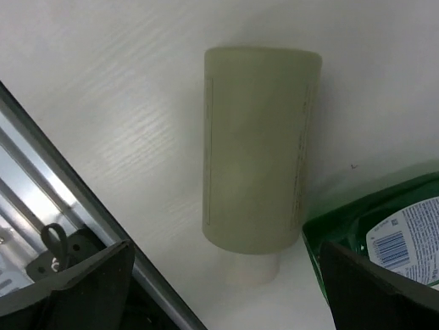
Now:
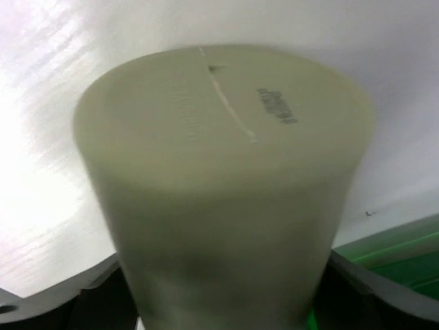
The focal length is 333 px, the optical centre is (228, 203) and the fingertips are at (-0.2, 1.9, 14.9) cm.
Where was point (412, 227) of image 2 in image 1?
[380, 180]
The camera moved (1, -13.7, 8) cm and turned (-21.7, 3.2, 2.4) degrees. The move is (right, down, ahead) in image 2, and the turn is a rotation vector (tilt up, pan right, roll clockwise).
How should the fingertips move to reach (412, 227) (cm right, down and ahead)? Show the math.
In image 1: (380, 180)
Lens distortion: small
With the camera's turn undone = (380, 180) rotated by (21.7, -3.2, -2.4) degrees = (369, 39)
Shift in y = 39 - 227 = -188 px
Pixels from centre = 39 - 203 = -164 px
Depth = (focal length * move down - pixels from centre * move ahead) / shift = (333 * (-13.7) - (-164) * 8) / (-188) = (-4562.1 - (-1312)) / (-188) = -3250.1 / (-188) = 17.3 cm
Right of the camera = (x - centre x) * depth / focal length = (412 - 228) * 17.3 / 333 = 9.6 cm
Down from the camera = (y - centre y) * depth / focal length = (227 - 203) * 17.3 / 333 = 1.2 cm
Offset = (right, down, depth) - fingertips = (9.6, 1.2, 17.3) - (-0.2, 1.9, 14.9) = (9.8, -0.7, 2.4) cm
If I closed now, would that point be between the fingertips? no
